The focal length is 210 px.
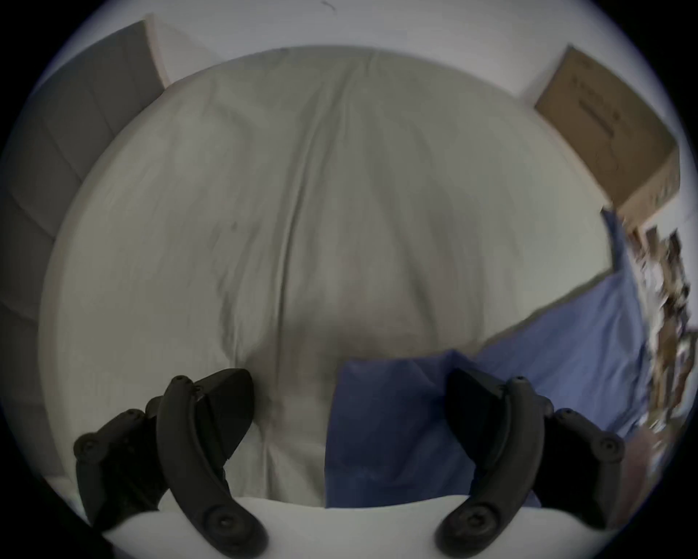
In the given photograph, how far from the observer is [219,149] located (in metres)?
0.106

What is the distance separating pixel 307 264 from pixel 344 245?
0.71 inches

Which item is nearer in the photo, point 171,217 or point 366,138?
point 171,217

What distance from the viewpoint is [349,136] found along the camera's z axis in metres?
0.114

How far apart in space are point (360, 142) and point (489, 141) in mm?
140

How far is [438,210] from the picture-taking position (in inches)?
3.88

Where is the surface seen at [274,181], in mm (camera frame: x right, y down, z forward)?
(-40, -53, 97)

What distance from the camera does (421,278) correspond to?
8.5cm

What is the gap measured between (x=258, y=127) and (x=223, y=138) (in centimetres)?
2.8

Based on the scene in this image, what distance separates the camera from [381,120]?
12.6 centimetres

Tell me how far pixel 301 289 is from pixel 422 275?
0.167 ft

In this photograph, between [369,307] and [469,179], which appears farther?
[469,179]

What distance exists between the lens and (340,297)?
0.080 m

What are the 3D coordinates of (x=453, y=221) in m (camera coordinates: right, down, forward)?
(0.055, -0.031, 0.097)

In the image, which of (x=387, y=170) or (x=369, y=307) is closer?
(x=369, y=307)

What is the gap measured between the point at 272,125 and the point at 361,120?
66mm

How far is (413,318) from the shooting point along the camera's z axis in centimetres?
7.9

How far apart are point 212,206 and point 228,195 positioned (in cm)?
1.1

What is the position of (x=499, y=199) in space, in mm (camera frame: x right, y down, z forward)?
(102, -55, 109)

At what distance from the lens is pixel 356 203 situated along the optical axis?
9.5 cm

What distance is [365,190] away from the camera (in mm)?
98
